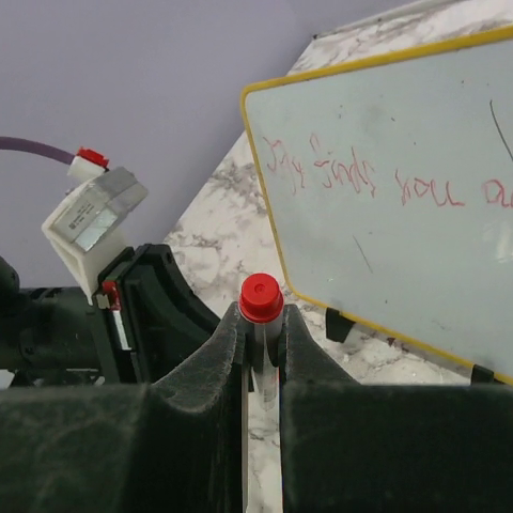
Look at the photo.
direction to move the red marker cap at x=261, y=299 to reach the whiteboard at x=445, y=179, left or right: right
The depth of the whiteboard at x=445, y=179 relative to the red marker cap at x=261, y=299, from the camera's perspective: farther.
Vertical direction of the whiteboard at x=445, y=179 from the red marker cap at x=261, y=299 in the frame: up
